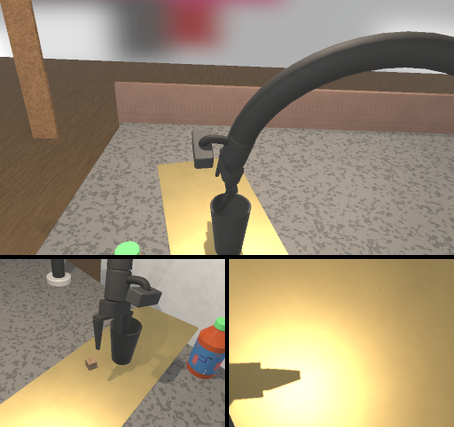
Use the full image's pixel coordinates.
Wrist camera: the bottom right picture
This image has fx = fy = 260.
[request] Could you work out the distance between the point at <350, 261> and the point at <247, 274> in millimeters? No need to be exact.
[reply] ~78 millimeters
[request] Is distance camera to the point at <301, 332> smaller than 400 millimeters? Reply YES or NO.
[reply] YES
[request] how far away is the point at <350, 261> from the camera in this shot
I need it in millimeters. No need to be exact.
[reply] ~205 millimeters
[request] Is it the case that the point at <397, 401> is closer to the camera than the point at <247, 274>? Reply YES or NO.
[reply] NO
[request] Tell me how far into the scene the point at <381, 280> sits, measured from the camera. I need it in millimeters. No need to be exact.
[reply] ~216 millimeters
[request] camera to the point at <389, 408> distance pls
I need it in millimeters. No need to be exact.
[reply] ~216 millimeters
